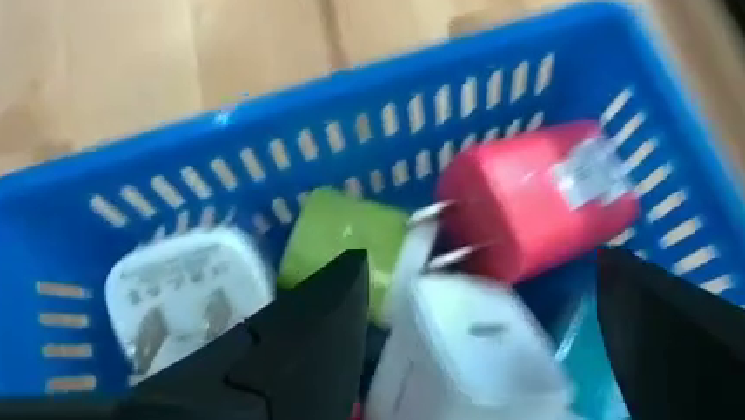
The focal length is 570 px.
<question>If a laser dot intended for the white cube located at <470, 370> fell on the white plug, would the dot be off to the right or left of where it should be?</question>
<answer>Left</answer>
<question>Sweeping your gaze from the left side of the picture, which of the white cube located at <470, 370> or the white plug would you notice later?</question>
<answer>The white cube</answer>
